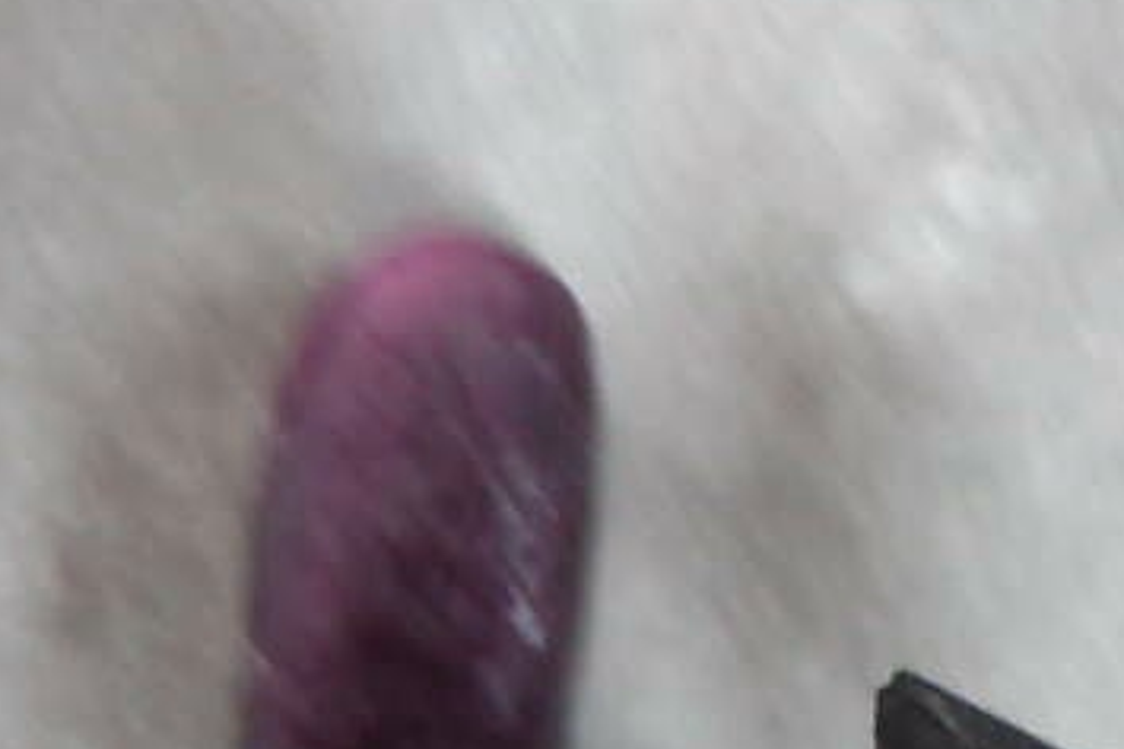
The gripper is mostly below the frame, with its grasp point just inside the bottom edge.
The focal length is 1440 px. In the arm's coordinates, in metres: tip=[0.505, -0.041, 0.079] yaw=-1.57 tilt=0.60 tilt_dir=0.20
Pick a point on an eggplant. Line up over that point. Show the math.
Eggplant: at (408, 687)
Going straight down, the gripper lands at: (438, 735)
Error right in the image ≈ -0.003 m
Error up in the image ≈ 0.005 m
Image right, in the arm's axes = (cos(yaw), sin(yaw)) = (cos(-1.57), sin(-1.57)) = (0.001, -1.000)
Image up, in the arm's axes = (-sin(yaw), cos(yaw)) = (1.000, 0.001)
Move = error right * image right + error up * image up = -0.003 * (0.001, -1.000) + 0.005 * (1.000, 0.001) = (0.005, 0.003) m
Goal = tip + move = (0.505, -0.041) + (0.005, 0.003) = (0.510, -0.038) m
Distance to move = sqrt(0.005^2 + 0.003^2) = 0.006 m
Already lined up (within 0.02 m)? 0.006 < 0.02, so yes
